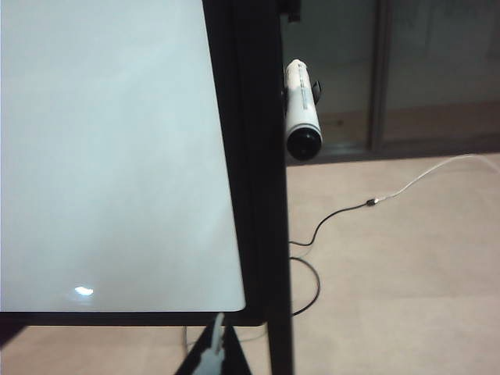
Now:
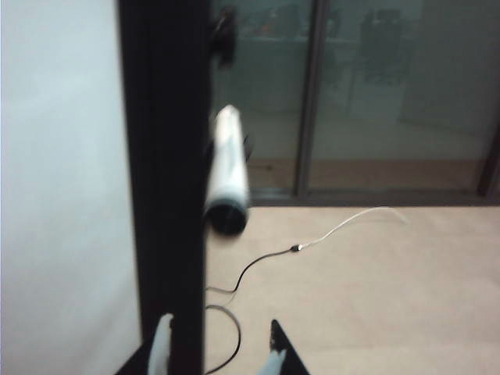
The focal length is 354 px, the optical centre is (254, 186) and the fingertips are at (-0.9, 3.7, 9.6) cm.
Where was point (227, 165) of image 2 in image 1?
[300, 104]
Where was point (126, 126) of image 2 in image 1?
[216, 82]
